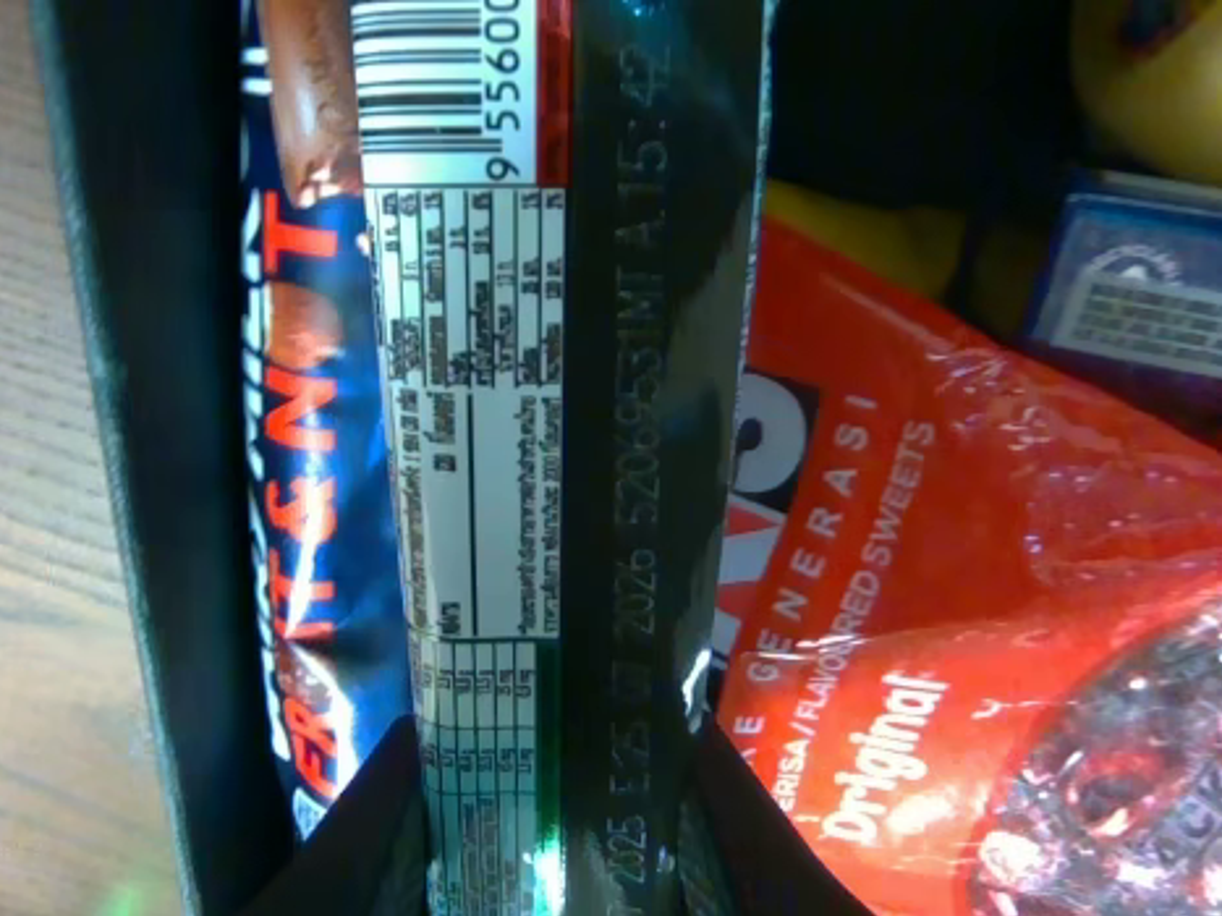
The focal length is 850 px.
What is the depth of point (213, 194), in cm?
8.6
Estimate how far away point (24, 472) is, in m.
0.182
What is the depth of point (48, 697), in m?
0.215
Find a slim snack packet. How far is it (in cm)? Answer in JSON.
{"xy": [566, 116], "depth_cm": 5.7}
